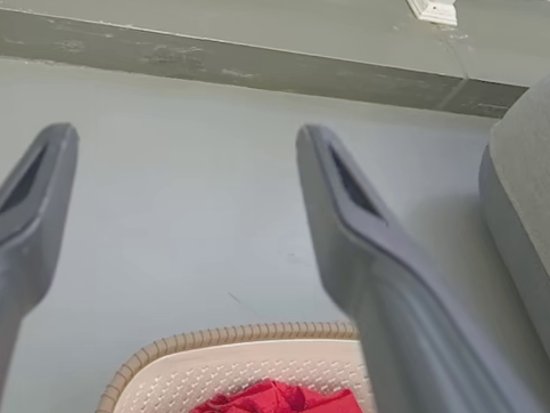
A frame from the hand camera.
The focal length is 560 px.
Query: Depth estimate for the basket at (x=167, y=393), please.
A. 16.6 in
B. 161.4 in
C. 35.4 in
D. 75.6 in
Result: A
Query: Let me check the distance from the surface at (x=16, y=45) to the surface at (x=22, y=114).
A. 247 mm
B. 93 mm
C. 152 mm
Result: B
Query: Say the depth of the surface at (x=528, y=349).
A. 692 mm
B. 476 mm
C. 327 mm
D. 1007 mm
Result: A
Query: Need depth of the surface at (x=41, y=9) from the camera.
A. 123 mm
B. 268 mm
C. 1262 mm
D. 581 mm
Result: D
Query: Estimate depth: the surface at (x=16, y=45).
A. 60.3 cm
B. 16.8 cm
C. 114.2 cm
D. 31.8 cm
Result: A
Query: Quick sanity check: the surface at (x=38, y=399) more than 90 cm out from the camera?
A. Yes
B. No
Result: B
